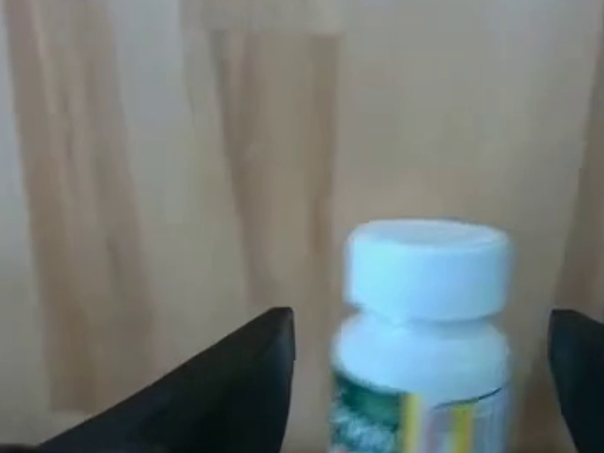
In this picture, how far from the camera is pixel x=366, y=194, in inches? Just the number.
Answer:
6.9
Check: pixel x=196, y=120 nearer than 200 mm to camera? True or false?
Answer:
true
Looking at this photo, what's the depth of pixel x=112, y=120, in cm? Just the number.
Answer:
16.8
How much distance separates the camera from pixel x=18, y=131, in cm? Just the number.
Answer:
16.9
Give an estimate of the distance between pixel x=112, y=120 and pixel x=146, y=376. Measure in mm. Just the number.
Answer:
84
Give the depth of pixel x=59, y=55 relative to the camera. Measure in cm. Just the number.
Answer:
16.3
